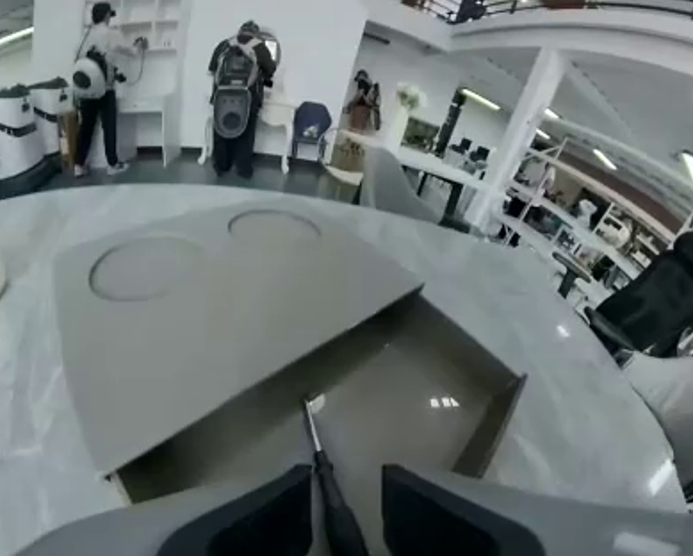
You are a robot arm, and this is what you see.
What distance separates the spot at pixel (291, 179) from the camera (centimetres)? 299 cm or so.
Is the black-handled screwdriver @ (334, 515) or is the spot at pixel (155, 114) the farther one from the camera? The spot at pixel (155, 114), I'd say.
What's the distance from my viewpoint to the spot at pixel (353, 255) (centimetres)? Estimated at 23 cm.
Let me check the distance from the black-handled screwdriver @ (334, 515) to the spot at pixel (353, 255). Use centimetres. My estimate is 19 cm.
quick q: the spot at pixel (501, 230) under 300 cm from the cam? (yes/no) no
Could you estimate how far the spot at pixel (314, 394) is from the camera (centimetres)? Around 16 cm.
